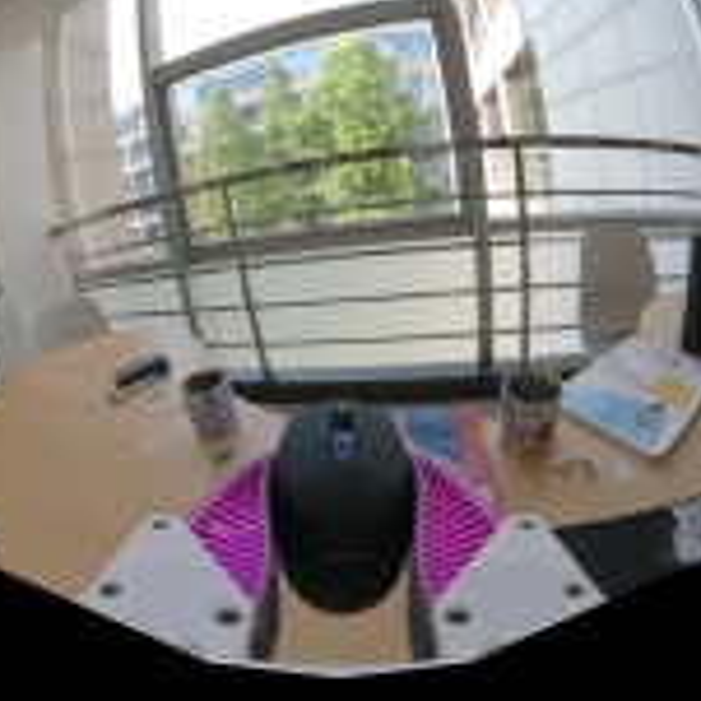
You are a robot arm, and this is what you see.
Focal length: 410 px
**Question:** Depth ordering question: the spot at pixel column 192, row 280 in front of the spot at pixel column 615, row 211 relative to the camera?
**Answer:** Nope

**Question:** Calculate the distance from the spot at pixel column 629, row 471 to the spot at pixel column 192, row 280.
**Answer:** 213.1cm

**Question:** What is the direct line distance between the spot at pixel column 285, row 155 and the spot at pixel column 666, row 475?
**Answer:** 185.6cm

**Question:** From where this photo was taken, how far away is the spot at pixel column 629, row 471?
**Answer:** 37.0cm

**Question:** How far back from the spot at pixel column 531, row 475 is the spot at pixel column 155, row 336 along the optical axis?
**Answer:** 62.1cm

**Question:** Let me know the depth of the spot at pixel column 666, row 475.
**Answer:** 33.9cm

